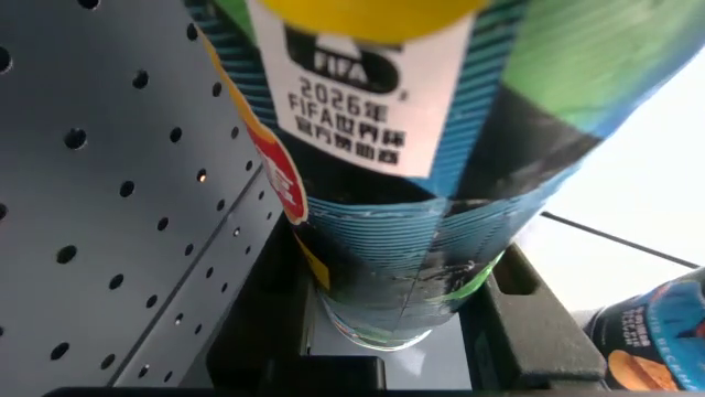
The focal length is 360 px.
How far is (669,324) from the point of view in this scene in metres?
0.157

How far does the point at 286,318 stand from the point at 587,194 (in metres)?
0.240

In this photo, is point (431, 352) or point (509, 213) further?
point (431, 352)

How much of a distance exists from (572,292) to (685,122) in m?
0.191

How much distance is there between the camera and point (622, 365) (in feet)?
0.569

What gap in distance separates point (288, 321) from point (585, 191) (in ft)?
0.790

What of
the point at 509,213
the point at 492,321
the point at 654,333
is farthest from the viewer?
the point at 654,333

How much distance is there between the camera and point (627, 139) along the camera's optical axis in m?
0.267

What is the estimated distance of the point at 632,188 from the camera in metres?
0.243

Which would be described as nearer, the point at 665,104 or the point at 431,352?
the point at 431,352

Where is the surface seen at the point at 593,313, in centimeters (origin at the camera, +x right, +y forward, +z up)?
(13.3, 19.8, -6.1)

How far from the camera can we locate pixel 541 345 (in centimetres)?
6.9

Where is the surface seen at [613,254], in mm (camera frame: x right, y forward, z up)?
(158, 217, -31)

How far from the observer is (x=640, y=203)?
0.237 metres

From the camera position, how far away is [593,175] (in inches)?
9.77

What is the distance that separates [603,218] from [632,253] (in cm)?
2.6

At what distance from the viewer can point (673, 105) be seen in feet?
0.944
